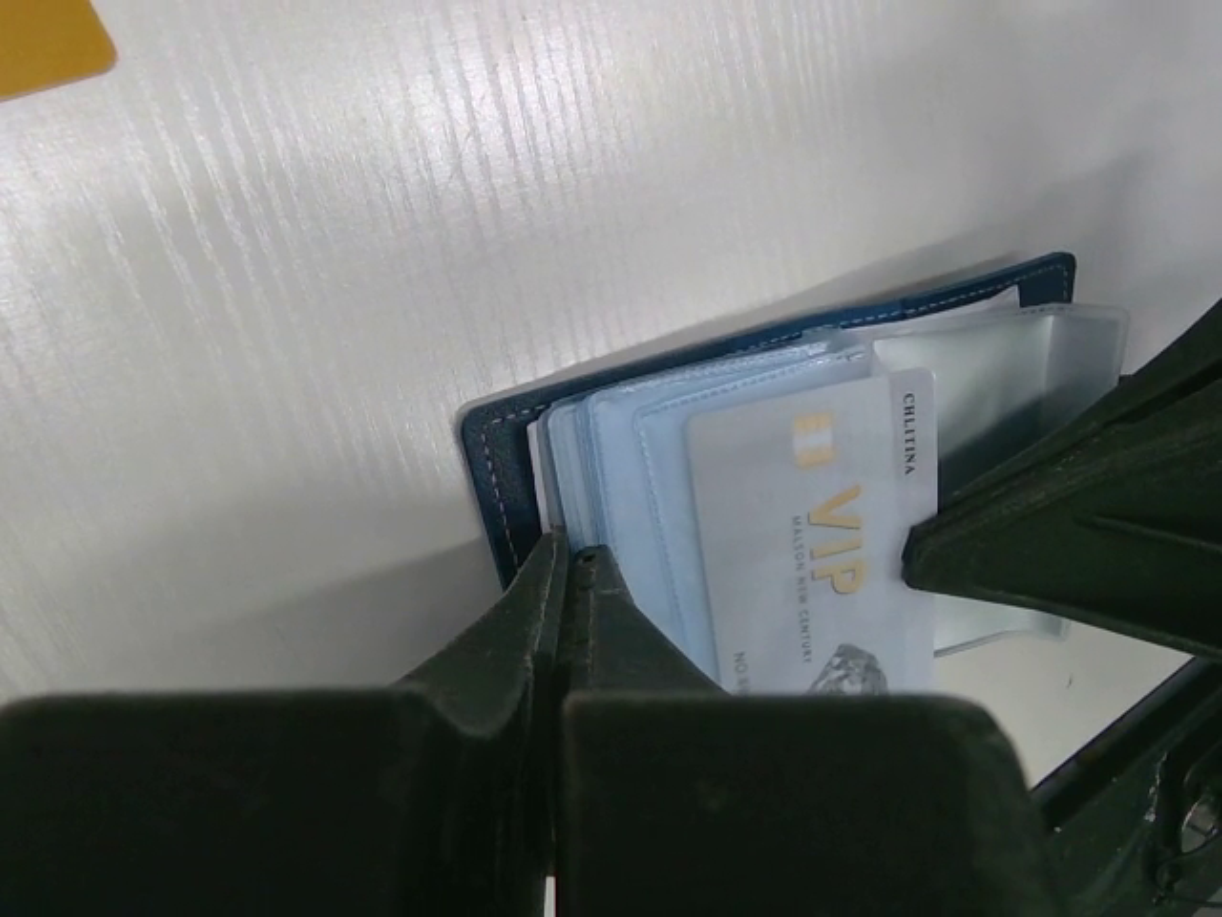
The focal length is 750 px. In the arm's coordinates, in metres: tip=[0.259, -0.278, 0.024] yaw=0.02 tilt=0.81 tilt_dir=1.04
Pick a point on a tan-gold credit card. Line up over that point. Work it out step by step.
Tan-gold credit card: at (52, 39)
Where the gripper would land: (563, 548)
Error right in the picture ~ -0.077 m
Error up in the picture ~ 0.087 m
Picture right, in the arm's axes = (cos(yaw), sin(yaw)) = (cos(0.02), sin(0.02)) = (1.000, 0.020)
Picture up, in the arm's axes = (-sin(yaw), cos(yaw)) = (-0.020, 1.000)
Move = error right * picture right + error up * picture up = -0.077 * (1.000, 0.020) + 0.087 * (-0.020, 1.000) = (-0.079, 0.085) m
Goal = tip + move = (0.259, -0.278) + (-0.079, 0.085) = (0.180, -0.193) m
Distance to move = sqrt((-0.079)**2 + 0.085**2) = 0.116 m
Lined up to begin with (within 0.02 m)? 0.116 >= 0.02, so no
